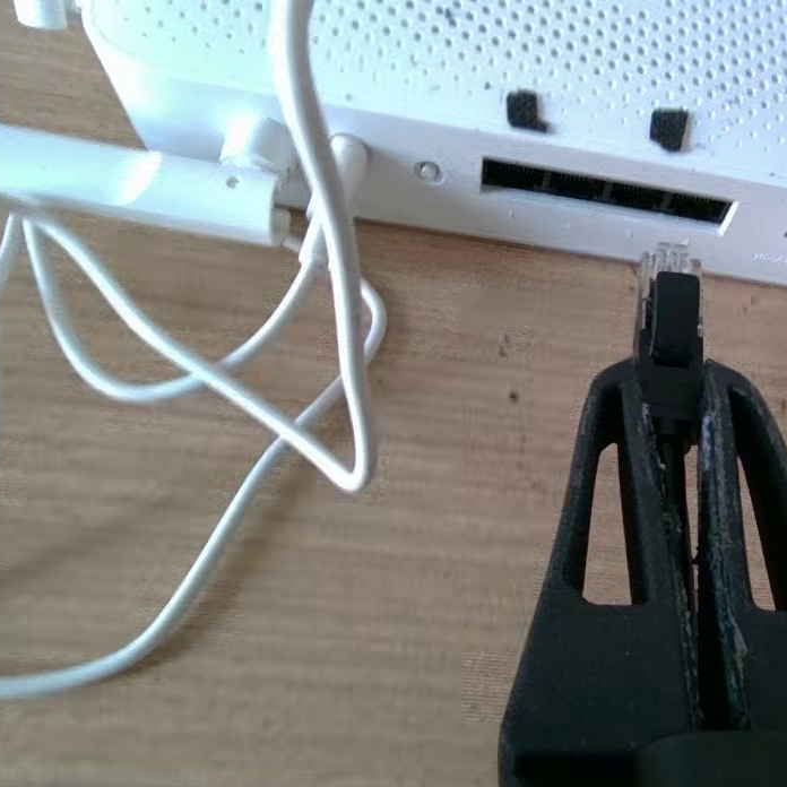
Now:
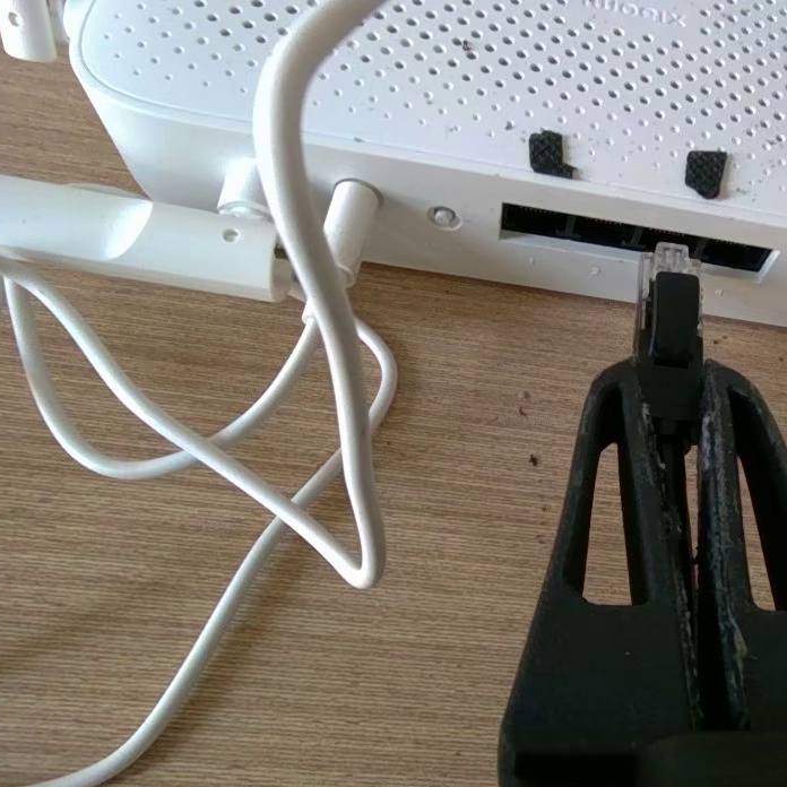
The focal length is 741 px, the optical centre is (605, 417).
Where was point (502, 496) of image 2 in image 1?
[484, 428]
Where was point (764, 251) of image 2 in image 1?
[725, 203]
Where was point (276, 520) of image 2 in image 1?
[277, 441]
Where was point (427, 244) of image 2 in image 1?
[413, 198]
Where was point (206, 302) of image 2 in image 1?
[208, 252]
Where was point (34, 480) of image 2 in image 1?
[52, 409]
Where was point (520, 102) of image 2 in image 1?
[498, 64]
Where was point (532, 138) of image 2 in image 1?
[509, 96]
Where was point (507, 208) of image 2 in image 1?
[487, 163]
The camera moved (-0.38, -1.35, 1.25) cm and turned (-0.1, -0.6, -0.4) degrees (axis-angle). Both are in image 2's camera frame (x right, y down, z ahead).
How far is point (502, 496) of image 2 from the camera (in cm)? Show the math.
In image 1: (484, 428)
Lens distortion: small
With the camera's turn undone = (484, 428) rotated by (0.1, 0.6, 0.4) degrees = (492, 426)
Parallax in y = 426 - 496 = -70 px
Pixels from centre = 426 - 417 = 9 px
Depth = (focal length * move down - pixels from centre * move ahead) / parallax = (741 * (-1.35) - 9 * 1.25) / (-70) = (-1000.35 - 11.25) / (-70) = -1011.6 / (-70) = 14.5 cm
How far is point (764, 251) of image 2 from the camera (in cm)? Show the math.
In image 1: (725, 203)
Lens distortion: small
With the camera's turn undone = (725, 203) rotated by (0.1, 0.6, 0.4) degrees = (735, 202)
Parallax in y = 202 - 251 = -49 px
Pixels from centre = 202 - 417 = -215 px
Depth = (focal length * move down - pixels from centre * move ahead) / parallax = (741 * (-1.35) - (-215) * 1.25) / (-49) = (-1000.35 - (-268.75)) / (-49) = -731.6 / (-49) = 14.9 cm
